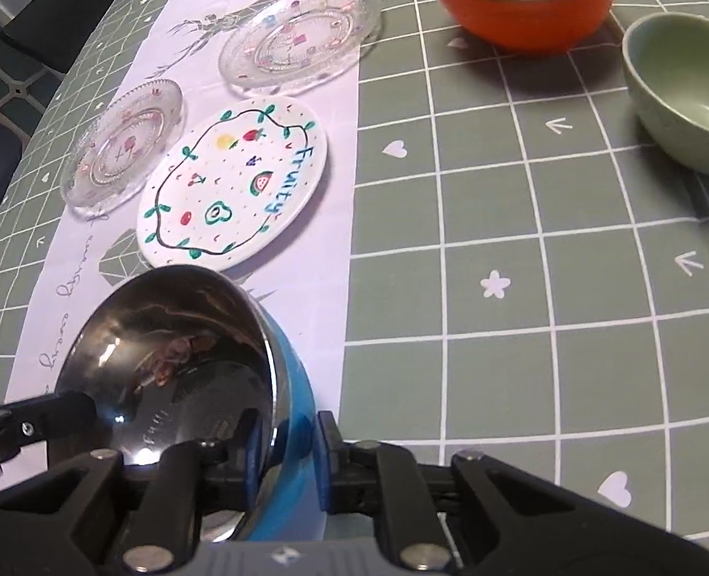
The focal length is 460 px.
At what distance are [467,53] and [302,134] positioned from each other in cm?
13.1

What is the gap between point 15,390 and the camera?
12.17 inches

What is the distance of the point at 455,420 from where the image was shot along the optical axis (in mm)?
198

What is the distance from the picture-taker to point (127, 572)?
48 millimetres

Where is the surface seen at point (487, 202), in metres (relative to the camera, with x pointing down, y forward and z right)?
(-0.045, 0.240, 0.071)

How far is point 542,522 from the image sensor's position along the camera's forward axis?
6.3 cm

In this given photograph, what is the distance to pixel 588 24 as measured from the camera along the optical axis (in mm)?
227

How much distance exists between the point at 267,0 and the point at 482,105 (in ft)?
1.010

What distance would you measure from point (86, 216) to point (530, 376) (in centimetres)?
37.9

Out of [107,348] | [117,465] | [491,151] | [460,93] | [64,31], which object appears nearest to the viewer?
[117,465]

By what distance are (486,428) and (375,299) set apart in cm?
8.4

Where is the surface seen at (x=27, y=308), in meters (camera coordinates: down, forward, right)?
(0.015, 0.350, -0.290)

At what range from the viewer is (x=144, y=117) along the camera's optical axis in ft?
1.333

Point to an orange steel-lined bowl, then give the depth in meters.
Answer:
[523,11], 0.219 meters

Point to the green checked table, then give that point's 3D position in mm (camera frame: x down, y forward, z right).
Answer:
(516, 276), at (-6, 217, 78)

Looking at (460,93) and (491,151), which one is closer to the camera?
(491,151)

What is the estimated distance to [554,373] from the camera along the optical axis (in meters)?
0.192

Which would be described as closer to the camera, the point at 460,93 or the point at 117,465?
the point at 117,465

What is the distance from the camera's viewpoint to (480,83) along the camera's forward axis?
28.0cm
